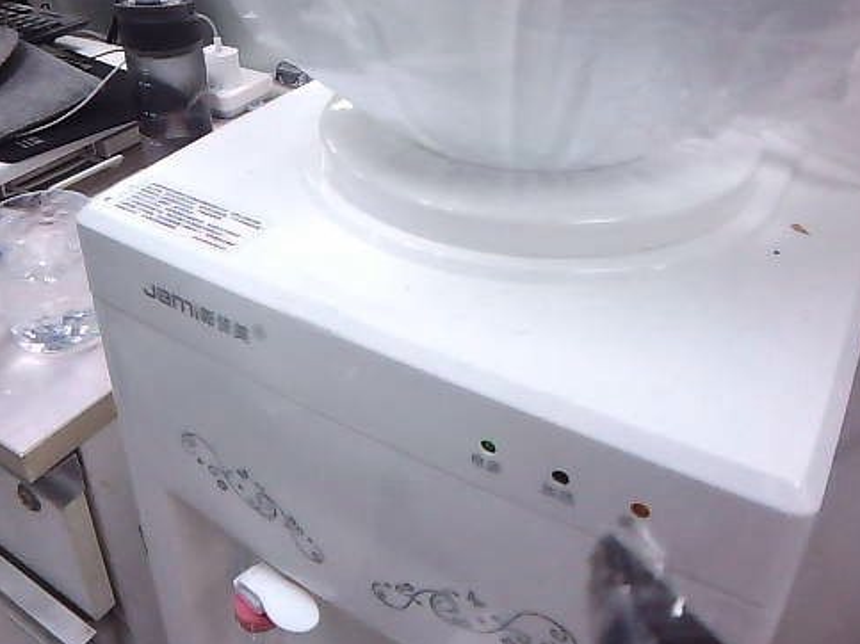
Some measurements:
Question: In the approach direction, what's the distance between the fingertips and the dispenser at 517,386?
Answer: Around 5 in to go.

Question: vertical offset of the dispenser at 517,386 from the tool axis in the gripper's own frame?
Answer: It's 4 in down.

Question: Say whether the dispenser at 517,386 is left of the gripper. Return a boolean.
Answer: false

